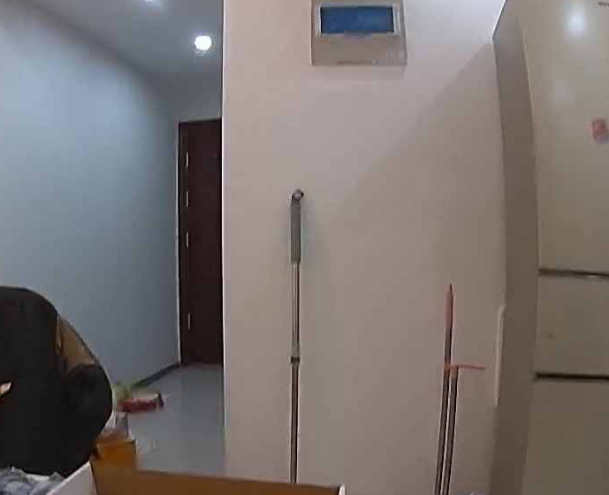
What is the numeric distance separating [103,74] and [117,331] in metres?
1.81

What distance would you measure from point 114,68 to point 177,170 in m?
1.29

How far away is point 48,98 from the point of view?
2811 mm

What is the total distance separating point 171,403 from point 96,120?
1965mm

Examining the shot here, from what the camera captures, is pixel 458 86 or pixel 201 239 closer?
pixel 458 86

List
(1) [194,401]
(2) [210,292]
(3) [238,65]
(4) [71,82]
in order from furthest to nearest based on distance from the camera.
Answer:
(2) [210,292]
(1) [194,401]
(4) [71,82]
(3) [238,65]

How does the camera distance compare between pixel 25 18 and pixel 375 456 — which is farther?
pixel 25 18

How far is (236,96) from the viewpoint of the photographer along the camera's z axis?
1.87 meters

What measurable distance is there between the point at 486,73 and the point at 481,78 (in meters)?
0.03

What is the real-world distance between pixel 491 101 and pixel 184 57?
278.0 centimetres

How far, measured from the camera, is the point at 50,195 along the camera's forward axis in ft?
9.31

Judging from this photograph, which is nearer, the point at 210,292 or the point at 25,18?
the point at 25,18

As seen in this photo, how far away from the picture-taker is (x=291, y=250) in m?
1.79

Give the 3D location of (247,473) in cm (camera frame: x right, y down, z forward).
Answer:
(-19.9, 79.5, 179.7)

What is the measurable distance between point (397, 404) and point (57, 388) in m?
1.08

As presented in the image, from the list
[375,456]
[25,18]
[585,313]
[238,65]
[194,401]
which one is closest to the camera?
[585,313]

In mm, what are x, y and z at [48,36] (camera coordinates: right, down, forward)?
(-1436, -1315, 2783)

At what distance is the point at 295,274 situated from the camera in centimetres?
179.9

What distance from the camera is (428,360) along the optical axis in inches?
67.32

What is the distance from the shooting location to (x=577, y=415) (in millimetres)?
1185

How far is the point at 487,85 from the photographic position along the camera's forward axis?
1.72 meters

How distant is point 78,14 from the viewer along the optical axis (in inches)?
113.78

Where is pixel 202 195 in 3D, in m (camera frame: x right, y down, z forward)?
(-0.864, -0.460, 4.643)
